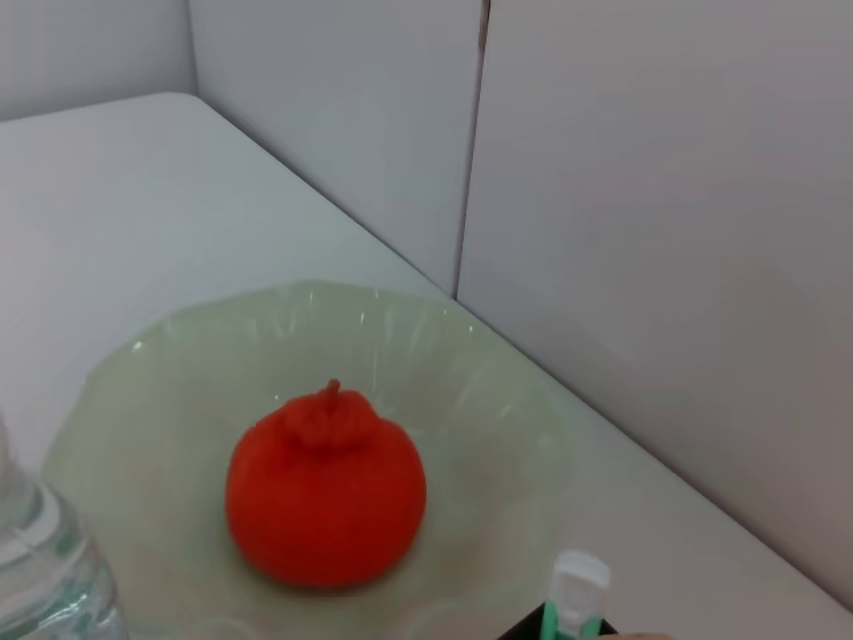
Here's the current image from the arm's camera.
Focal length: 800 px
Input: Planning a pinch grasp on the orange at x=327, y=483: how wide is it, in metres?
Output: About 0.083 metres
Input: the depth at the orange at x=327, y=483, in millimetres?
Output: About 328 millimetres
